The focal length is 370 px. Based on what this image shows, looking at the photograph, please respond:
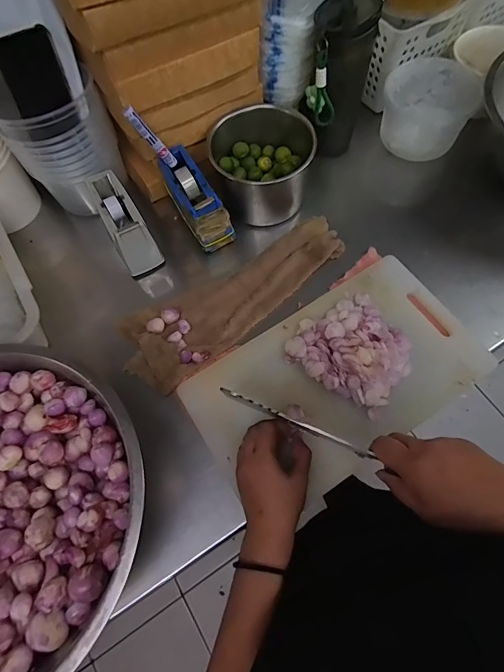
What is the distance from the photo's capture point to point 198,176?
1.791 ft

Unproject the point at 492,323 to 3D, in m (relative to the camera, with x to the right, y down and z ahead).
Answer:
(0.332, -0.017, 0.512)

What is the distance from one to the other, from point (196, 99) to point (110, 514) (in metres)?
0.538

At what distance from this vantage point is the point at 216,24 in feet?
1.511

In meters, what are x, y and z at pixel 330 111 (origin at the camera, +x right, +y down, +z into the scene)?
(0.120, -0.343, 0.566)

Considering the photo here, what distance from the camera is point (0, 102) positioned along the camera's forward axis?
1.812ft

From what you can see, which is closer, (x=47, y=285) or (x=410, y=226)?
(x=47, y=285)

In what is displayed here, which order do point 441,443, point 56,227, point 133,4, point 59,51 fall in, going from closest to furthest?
point 441,443 → point 133,4 → point 59,51 → point 56,227

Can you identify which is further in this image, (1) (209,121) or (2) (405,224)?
(2) (405,224)

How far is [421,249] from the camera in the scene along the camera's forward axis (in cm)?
73.8

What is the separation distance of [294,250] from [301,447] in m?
0.299

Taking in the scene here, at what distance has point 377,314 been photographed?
19.85 inches

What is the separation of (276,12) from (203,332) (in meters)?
0.435

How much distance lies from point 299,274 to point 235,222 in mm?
151

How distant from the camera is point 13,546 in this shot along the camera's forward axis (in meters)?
0.357

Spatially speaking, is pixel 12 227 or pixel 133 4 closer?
pixel 133 4

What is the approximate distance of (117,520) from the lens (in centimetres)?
36.8

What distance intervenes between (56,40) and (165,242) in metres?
0.384

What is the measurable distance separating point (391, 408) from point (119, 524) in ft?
1.098

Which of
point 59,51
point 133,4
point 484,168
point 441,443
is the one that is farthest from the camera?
point 484,168

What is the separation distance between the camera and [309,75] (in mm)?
562

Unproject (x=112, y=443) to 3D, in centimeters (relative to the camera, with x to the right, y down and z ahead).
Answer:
(-15.0, 11.6, 39.8)

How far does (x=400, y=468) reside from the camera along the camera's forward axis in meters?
0.311
